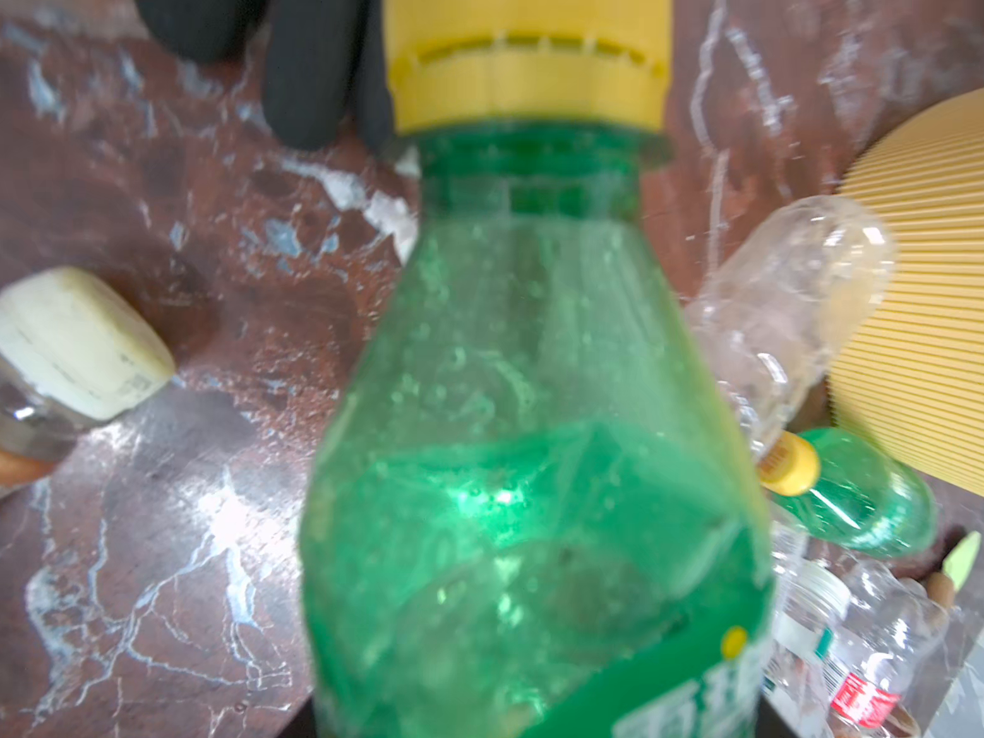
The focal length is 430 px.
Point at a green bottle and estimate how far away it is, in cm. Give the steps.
Position in the image: (860, 500)
Endpoints: (824, 539), (878, 450)
Apparent size = sqrt((878 - 824)^2 + (539 - 450)^2) = 104 px
Physical size: about 5.5 cm
Distance from the camera = focal length * physical size / apparent size = 430 * 5.5 / 104 = 22.7 cm
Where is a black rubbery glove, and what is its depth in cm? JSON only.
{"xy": [325, 64], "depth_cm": 11.2}
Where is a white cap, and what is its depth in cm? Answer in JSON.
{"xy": [81, 346], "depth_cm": 9.2}
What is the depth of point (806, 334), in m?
0.168
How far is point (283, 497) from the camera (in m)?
0.147
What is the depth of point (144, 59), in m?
0.110
